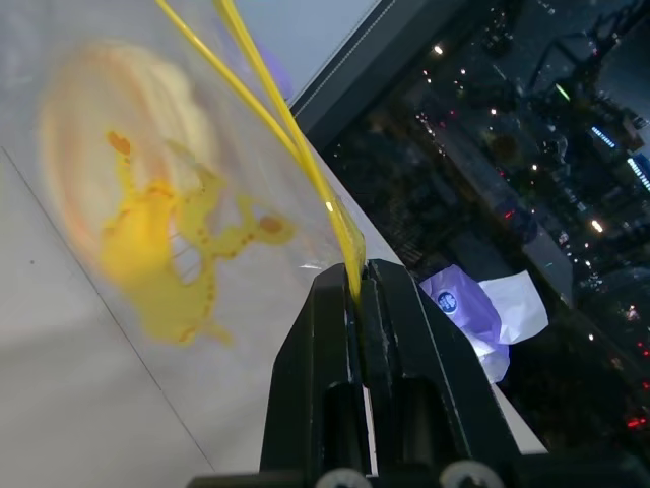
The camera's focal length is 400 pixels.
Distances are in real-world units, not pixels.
[INFO] the point at column 19, row 266 to the point at column 54, row 259 straight line: 17 mm
[INFO] deeper of the point at column 404, row 306 and the point at column 19, row 266: the point at column 19, row 266
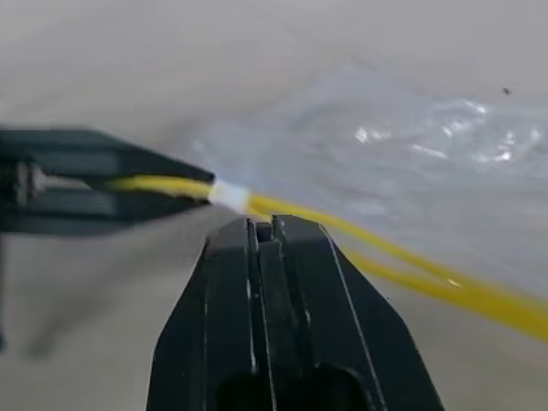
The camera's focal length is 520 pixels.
[INFO] the point at column 268, row 376 to the point at column 109, row 164 straight line: 123 mm
[INFO] deeper of the point at column 84, row 191 and the point at column 360, row 341: the point at column 84, row 191
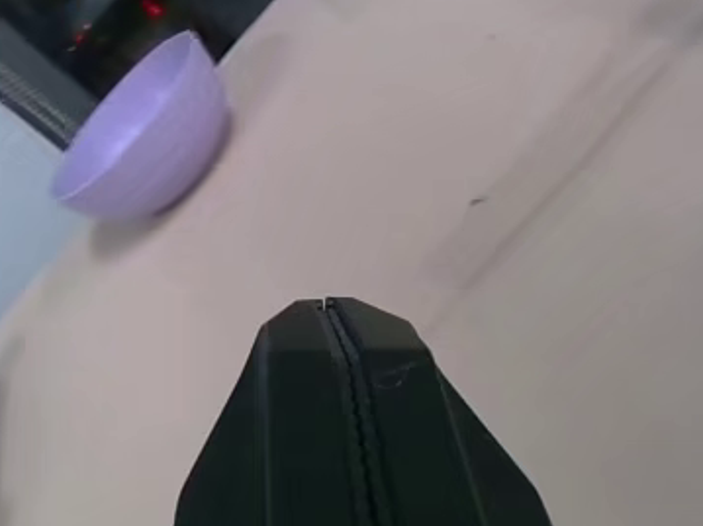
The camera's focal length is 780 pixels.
[INFO] the point at column 582, row 131 to the point at column 480, row 300 straight line: 60 mm
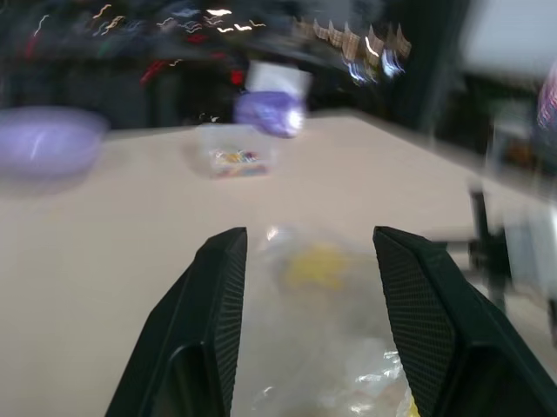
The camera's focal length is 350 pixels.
[INFO] the point at column 448, row 287 to the point at column 265, row 254 straight line: 277 mm
